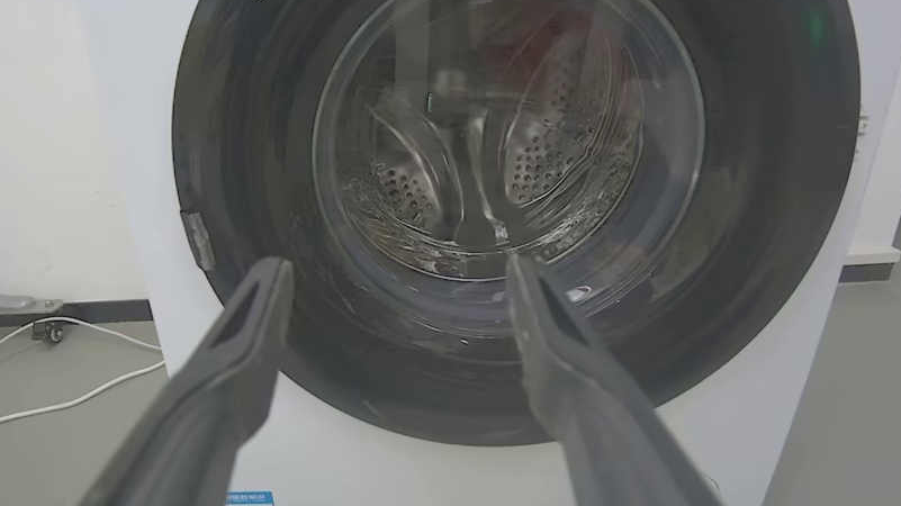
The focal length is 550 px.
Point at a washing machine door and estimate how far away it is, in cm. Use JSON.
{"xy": [774, 120], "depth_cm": 39.1}
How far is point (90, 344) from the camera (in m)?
1.116
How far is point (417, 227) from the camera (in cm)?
50.6
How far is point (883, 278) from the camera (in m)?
1.185
